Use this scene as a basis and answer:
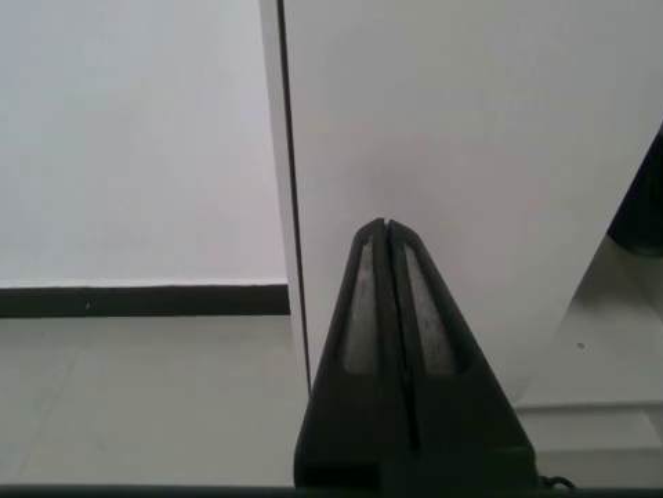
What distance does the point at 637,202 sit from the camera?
432 mm

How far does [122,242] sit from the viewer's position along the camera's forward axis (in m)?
0.681

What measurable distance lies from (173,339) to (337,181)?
1.812 feet

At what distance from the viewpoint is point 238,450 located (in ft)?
2.027

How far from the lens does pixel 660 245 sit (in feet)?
1.287

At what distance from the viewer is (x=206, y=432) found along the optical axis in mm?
636

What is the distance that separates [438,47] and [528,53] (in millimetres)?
52

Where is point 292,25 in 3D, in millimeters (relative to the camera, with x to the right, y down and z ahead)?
(-20, -114, 232)

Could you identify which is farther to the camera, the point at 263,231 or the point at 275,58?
the point at 263,231

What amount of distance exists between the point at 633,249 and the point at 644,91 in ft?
0.610

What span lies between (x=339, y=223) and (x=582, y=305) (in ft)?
1.525

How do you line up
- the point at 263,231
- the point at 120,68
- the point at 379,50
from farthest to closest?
the point at 263,231
the point at 120,68
the point at 379,50

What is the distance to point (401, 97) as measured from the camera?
10.23 inches

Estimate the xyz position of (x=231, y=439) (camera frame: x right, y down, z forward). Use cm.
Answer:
(-13.9, 26.4, 62.9)

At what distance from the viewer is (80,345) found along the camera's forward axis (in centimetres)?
74.0

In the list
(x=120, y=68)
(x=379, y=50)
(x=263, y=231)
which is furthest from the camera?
(x=263, y=231)

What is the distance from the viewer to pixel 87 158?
1.944 ft

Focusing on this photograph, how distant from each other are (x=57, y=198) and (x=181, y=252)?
17.8 centimetres

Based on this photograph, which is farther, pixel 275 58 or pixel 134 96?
pixel 134 96

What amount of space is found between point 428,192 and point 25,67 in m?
0.492

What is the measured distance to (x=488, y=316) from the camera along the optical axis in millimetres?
395

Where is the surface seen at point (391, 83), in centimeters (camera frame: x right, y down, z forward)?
(3.4, -9.3, 25.4)

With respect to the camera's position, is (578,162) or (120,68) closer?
(578,162)
